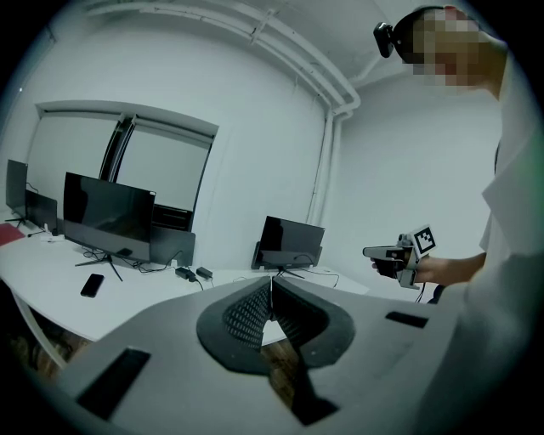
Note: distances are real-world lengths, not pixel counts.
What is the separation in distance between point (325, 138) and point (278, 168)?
0.806 metres

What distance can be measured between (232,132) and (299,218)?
1.002 m

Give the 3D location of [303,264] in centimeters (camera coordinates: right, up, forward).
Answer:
(28.7, -43.9, 110.0)

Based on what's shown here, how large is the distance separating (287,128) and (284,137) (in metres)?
0.115

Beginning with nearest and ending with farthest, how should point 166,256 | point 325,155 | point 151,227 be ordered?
point 151,227 < point 166,256 < point 325,155

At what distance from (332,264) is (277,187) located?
3.516 feet

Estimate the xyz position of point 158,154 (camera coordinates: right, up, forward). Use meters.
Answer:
(-0.864, 0.476, 0.740)

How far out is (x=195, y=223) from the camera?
797 millimetres

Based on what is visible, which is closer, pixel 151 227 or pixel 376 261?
pixel 376 261

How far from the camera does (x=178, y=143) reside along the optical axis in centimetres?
80.3

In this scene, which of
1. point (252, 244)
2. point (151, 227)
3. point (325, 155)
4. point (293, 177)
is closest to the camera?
point (151, 227)

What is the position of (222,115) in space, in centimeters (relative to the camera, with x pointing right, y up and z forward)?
(-36.5, 75.0, 78.2)

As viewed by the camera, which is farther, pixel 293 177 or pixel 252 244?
pixel 293 177

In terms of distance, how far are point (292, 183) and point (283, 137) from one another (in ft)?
1.510

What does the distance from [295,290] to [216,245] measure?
3.118ft

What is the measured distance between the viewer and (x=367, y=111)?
116.4 centimetres

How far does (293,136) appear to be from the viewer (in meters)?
1.162

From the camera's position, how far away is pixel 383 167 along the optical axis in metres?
1.034

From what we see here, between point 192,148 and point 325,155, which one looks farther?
point 325,155

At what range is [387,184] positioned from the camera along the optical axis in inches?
39.40

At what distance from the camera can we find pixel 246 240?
103.6 cm

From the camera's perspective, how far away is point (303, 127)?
1.216 m

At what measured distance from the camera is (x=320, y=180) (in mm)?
1325
